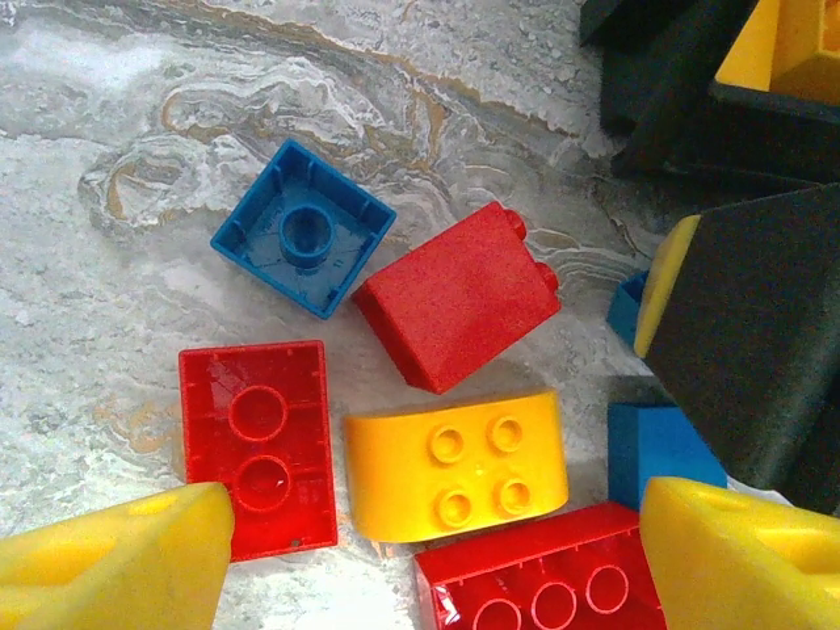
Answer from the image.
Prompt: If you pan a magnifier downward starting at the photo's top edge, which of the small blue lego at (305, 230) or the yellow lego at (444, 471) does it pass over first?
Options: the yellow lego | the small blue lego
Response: the small blue lego

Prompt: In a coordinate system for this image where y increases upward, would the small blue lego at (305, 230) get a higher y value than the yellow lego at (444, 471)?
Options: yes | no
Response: yes

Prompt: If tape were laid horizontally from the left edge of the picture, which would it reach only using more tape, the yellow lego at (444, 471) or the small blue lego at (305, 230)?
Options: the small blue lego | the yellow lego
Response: the yellow lego

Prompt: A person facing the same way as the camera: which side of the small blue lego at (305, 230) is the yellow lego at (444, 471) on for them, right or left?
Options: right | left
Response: right

